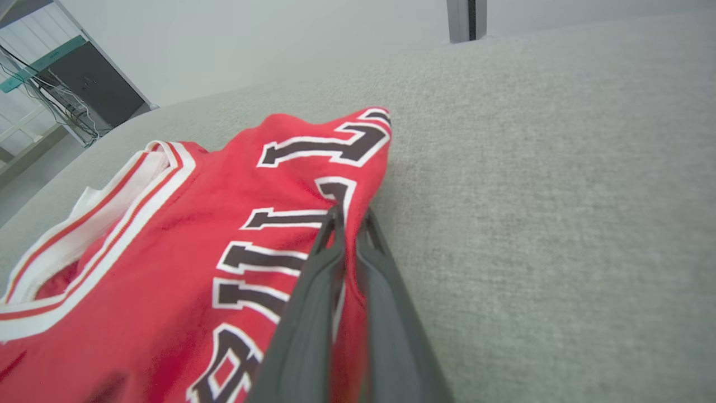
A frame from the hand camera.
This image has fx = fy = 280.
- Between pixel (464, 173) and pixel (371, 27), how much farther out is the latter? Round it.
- 15 inches
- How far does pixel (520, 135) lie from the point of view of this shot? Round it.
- 6 inches
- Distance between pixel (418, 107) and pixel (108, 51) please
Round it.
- 40 inches
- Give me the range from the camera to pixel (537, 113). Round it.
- 6 inches
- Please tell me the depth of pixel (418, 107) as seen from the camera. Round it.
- 8 inches
